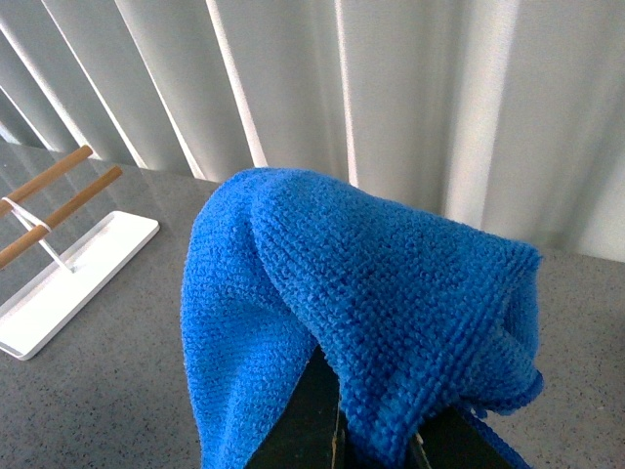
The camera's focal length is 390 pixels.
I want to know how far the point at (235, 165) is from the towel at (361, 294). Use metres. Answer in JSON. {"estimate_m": 0.64}
